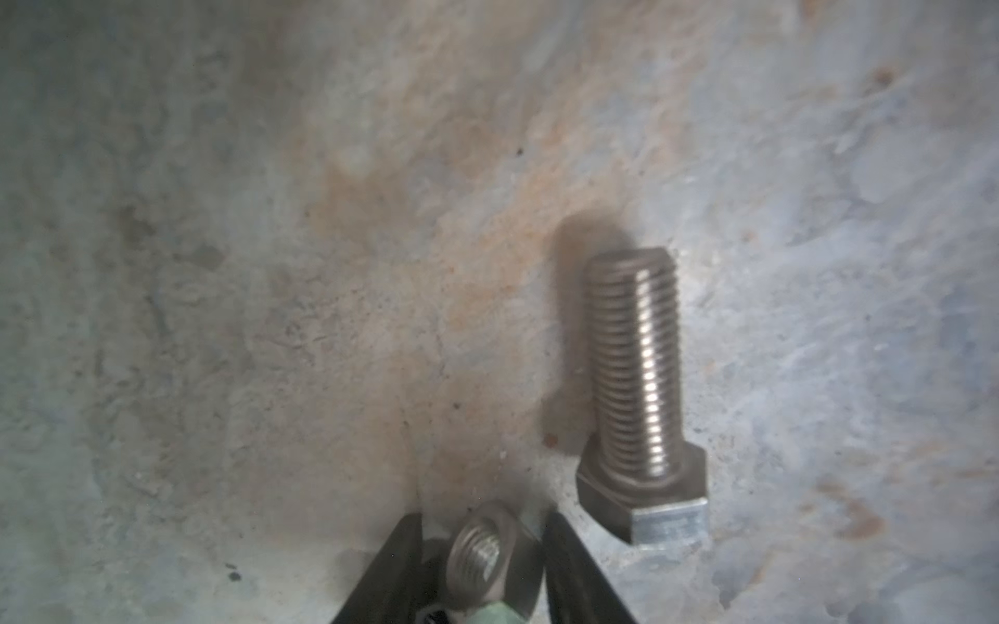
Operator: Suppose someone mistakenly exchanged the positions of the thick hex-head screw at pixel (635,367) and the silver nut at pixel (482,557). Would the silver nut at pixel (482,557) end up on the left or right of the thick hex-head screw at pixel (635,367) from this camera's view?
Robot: right
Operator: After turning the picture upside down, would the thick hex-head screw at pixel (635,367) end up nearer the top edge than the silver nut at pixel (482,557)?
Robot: no
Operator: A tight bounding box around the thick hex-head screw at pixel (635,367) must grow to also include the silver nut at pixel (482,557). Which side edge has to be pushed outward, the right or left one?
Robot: left
